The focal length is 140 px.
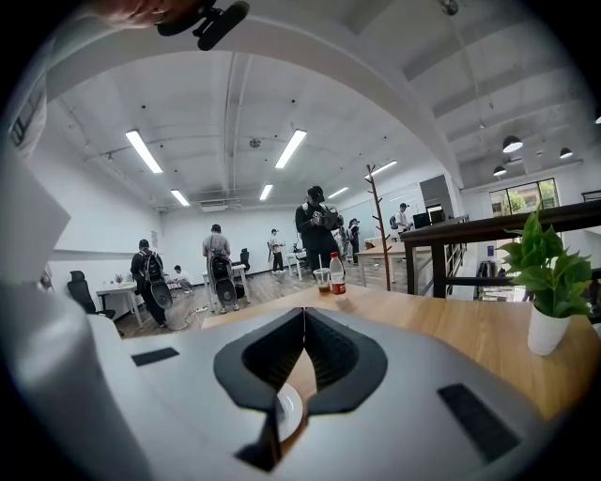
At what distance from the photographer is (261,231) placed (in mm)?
5663

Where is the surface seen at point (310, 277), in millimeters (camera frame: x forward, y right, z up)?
(3917, 186, -1106)

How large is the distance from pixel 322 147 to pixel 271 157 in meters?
1.492

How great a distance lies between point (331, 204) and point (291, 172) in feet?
8.108

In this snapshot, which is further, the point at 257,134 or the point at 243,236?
the point at 243,236

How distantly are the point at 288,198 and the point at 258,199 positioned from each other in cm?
133.3

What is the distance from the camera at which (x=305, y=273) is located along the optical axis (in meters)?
4.452

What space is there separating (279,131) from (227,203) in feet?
11.007

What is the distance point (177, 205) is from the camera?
410.3 cm

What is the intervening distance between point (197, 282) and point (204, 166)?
13.194 feet

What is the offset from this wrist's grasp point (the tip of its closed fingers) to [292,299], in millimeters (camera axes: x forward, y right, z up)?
(617, -53, -273)

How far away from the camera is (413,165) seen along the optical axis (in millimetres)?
4056

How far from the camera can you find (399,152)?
4116 mm

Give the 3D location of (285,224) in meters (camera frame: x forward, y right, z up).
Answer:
(6.078, -0.814, 0.627)

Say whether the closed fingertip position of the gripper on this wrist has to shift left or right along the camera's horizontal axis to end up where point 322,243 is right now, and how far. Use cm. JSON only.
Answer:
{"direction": "right", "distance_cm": 22.8}

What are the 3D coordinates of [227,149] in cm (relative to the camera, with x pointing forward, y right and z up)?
(277.0, -178.0, 207.7)

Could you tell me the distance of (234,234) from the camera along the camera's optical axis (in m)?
5.220

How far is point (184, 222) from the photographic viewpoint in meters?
4.442

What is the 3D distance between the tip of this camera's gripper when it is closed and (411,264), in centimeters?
73.7

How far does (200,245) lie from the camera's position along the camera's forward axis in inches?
182.97

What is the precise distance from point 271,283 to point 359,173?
5545mm

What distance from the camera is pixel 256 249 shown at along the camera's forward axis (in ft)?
18.089

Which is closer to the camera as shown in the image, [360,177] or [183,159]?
[183,159]

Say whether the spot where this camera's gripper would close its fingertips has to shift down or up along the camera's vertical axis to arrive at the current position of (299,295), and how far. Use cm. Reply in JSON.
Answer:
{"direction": "down", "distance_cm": 26.7}

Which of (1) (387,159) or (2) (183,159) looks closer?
(2) (183,159)

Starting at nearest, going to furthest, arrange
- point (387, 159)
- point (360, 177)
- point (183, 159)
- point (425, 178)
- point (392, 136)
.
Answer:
point (183, 159) < point (392, 136) < point (425, 178) < point (387, 159) < point (360, 177)

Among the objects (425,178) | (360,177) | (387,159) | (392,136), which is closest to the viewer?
(392,136)
